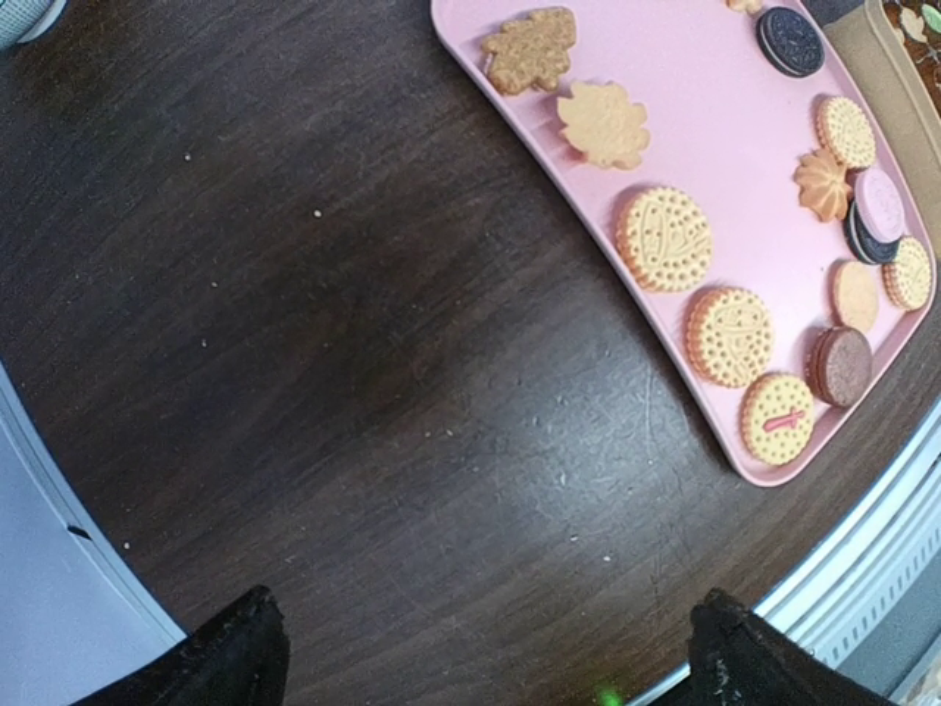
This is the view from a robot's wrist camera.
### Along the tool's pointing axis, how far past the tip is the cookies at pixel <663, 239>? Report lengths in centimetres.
14.6 centimetres from the fingertips.

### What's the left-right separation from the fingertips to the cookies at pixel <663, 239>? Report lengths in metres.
Looks like 0.076 metres to the right.

